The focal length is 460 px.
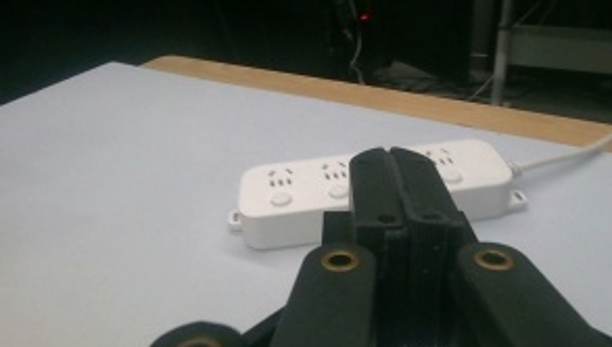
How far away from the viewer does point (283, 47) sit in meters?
1.95

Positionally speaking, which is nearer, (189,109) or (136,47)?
(189,109)

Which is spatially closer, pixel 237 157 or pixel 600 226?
pixel 600 226

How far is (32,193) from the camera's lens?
431 mm

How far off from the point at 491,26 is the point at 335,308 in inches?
88.44

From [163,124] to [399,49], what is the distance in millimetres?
1986

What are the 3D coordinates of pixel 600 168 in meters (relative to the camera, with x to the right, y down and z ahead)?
(0.254, -0.004, 0.373)

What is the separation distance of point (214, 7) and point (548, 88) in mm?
1509

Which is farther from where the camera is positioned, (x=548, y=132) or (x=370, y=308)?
(x=548, y=132)

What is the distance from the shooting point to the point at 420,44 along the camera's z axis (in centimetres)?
223.4

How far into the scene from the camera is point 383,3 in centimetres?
224.8

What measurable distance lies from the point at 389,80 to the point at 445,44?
326 mm

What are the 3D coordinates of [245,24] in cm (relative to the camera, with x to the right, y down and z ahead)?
(-25.0, -62.5, 189.6)

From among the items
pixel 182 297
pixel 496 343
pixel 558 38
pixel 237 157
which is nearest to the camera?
pixel 496 343

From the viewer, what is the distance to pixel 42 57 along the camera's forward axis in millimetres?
1034

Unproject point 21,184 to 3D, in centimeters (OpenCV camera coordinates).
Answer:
(-26.6, 1.0, 44.4)

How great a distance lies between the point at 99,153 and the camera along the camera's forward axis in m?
0.48

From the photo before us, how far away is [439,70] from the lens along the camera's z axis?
223.6cm

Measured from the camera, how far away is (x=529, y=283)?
62 millimetres

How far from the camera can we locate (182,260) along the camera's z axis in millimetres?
333

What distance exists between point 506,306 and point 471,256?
0.037 feet

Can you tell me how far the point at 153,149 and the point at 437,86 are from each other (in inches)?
76.86

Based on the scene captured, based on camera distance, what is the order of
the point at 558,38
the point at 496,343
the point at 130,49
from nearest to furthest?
the point at 496,343 < the point at 130,49 < the point at 558,38
